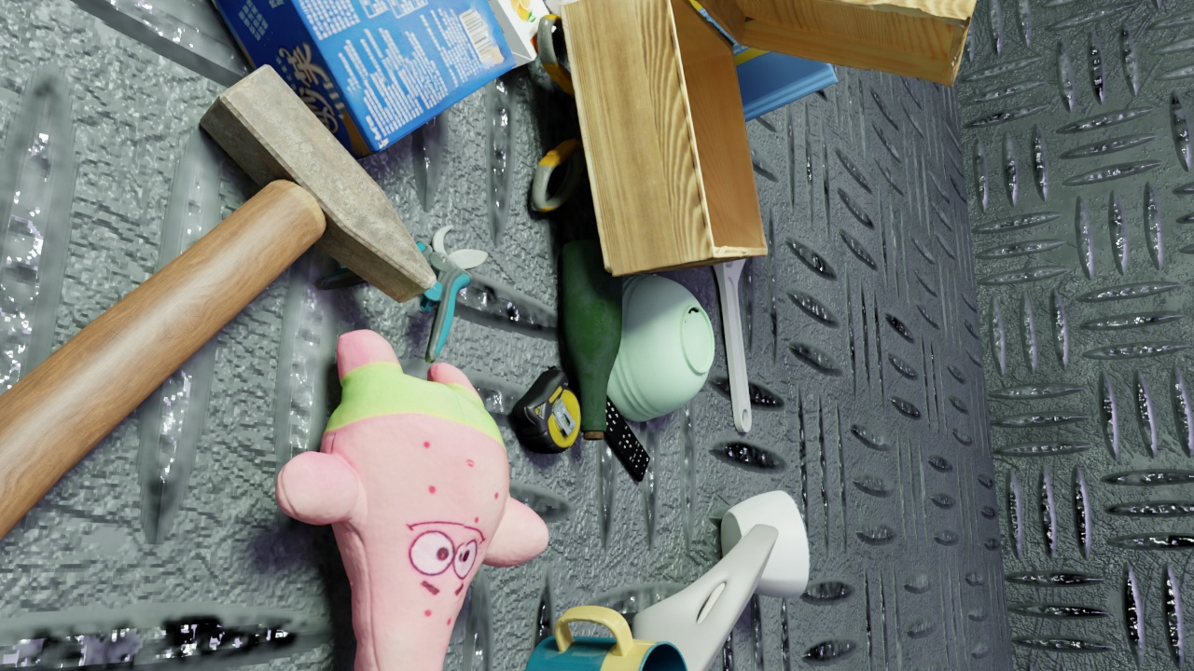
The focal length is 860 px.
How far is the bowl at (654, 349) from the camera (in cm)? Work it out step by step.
Opposite edges: (654, 274), (654, 419)
Actual size across the view ≈ 14.1 cm
Size in pixels = 419 - 274 = 145 px
Depth = focal length * actual size / size in pixels = 860 * 14.1 / 145 = 83.6 cm
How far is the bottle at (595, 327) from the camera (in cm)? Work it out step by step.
Opposite edges: (591, 239), (591, 439)
Actual size across the view ≈ 17.5 cm
Size in pixels = 439 - 239 = 200 px
Depth = focal length * actual size / size in pixels = 860 * 17.5 / 200 = 75.2 cm
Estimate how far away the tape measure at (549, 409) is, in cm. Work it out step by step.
Opposite edges: (552, 366), (552, 453)
Actual size across the view ≈ 7.2 cm
Size in pixels = 453 - 366 = 87 px
Depth = focal length * actual size / size in pixels = 860 * 7.2 / 87 = 71.2 cm
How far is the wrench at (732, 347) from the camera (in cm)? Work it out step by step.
Opposite edges: (730, 261), (737, 432)
Actual size across the view ≈ 21.1 cm
Size in pixels = sqrt((737 - 730)^2 + (432 - 261)^2) = 171 px
Depth = focal length * actual size / size in pixels = 860 * 21.1 / 171 = 106.1 cm
